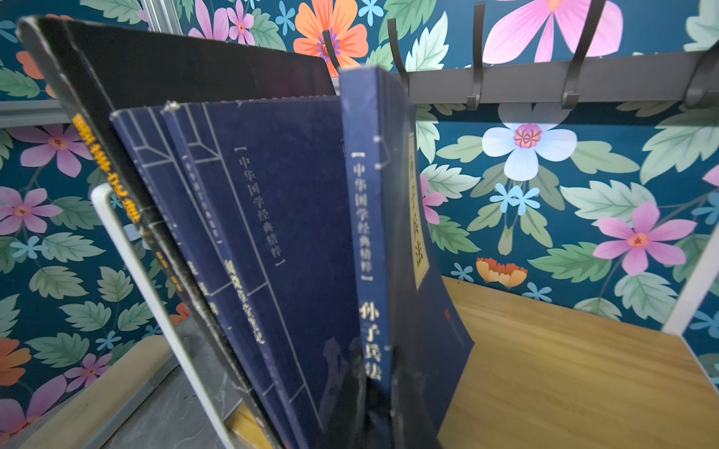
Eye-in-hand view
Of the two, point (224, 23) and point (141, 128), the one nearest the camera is point (141, 128).
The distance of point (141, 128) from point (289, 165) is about 49 mm.
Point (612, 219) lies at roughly 267 mm from the camera.
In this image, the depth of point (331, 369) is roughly 124 mm.
